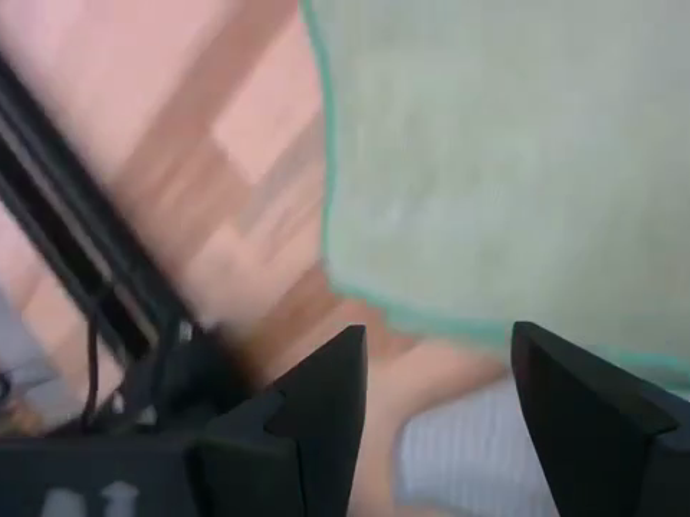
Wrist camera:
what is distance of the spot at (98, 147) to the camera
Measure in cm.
34.1 cm
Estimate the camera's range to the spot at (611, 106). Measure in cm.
18.2 cm
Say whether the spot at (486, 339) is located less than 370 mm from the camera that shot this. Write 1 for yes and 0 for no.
1
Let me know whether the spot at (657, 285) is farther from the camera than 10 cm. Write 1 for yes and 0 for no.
1
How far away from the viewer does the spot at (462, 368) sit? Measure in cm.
24.4 cm
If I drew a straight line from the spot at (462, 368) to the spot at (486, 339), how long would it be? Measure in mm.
23 mm
